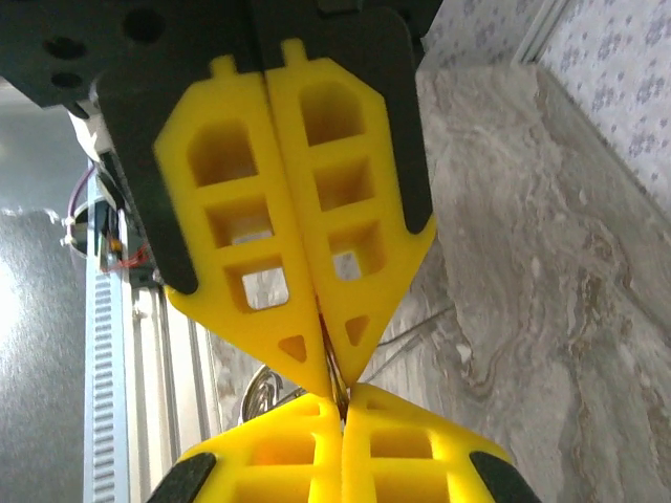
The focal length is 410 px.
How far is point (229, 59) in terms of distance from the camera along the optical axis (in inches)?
2.60

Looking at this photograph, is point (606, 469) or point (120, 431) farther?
point (606, 469)

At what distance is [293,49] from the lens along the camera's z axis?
6.7 cm

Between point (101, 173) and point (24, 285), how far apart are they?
7.16 inches

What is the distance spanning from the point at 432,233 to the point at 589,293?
0.591 meters

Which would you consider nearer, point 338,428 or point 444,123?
point 338,428

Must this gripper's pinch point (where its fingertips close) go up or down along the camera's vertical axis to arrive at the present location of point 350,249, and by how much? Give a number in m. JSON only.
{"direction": "up", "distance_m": 0.036}

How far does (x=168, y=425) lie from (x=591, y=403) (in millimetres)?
482

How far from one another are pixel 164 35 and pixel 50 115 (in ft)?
2.284

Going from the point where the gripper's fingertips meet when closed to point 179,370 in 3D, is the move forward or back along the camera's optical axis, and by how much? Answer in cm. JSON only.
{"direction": "forward", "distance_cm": 35.4}

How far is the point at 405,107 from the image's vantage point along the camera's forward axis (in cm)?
7.3

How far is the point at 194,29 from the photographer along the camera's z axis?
0.066 metres

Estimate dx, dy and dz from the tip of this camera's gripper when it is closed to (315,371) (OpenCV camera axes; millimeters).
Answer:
(-5, -12, -13)

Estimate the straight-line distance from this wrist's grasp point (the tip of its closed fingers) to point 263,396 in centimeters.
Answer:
37.0

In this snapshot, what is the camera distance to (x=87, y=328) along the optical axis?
45.8 centimetres

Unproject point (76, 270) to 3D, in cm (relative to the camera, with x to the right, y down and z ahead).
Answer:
(-31.5, 2.3, 49.1)

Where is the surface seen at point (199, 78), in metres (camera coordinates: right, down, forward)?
(-0.022, -0.028, 0.065)

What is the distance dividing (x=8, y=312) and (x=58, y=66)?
498mm

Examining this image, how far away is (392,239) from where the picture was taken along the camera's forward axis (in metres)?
0.077

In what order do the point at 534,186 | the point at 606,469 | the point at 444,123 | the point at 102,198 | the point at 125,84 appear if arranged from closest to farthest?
1. the point at 125,84
2. the point at 606,469
3. the point at 102,198
4. the point at 534,186
5. the point at 444,123

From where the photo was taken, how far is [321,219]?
0.241 feet

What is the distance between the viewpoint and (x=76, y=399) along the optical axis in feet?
1.376

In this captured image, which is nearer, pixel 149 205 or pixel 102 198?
pixel 149 205

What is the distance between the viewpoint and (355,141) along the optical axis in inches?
2.83

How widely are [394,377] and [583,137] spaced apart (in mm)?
582

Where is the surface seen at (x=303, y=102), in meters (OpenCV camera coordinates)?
(-0.006, -0.026, 0.070)

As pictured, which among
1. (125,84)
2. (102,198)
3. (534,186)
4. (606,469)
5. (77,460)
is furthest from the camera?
(534,186)
